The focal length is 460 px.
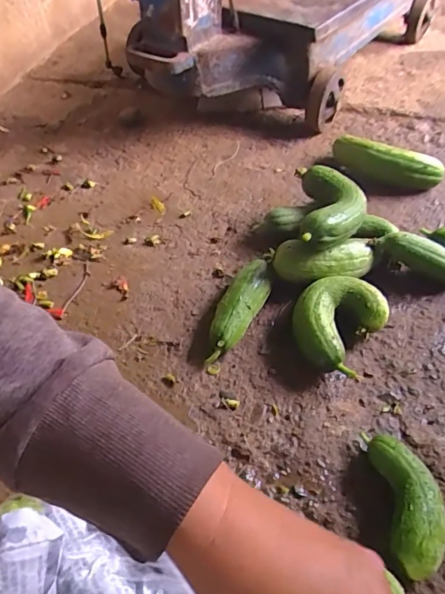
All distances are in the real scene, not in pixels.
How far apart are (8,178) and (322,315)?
665mm

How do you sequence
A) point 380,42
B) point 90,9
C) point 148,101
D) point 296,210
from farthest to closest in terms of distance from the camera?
point 90,9 > point 380,42 > point 148,101 > point 296,210

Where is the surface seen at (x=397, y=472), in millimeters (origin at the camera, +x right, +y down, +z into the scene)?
(184, 185, 484)

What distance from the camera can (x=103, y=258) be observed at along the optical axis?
73.3 cm

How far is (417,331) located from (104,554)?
49.7 cm

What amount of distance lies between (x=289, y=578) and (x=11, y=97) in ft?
3.908

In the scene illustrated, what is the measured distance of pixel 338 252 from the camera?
655 millimetres

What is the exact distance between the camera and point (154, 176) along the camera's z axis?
0.871 metres

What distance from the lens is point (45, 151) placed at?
957mm

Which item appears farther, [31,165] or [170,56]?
[31,165]

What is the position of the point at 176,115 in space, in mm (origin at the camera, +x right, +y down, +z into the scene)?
(-103, -406, 1033)

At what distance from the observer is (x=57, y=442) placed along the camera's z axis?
20.2 centimetres

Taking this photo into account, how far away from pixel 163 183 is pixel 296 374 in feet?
1.492

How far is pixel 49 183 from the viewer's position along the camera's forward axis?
0.874 metres

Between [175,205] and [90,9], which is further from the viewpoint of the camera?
[90,9]

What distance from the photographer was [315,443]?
1.768ft

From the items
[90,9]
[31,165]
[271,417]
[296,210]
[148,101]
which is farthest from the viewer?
[90,9]

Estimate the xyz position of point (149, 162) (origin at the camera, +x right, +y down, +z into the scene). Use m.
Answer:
(-0.145, -0.266, 0.912)

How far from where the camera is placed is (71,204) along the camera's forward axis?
0.833 meters

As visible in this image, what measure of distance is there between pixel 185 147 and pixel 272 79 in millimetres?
218

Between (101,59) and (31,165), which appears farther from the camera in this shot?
(101,59)

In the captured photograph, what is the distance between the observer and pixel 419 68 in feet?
3.781

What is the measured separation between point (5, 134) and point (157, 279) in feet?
1.961
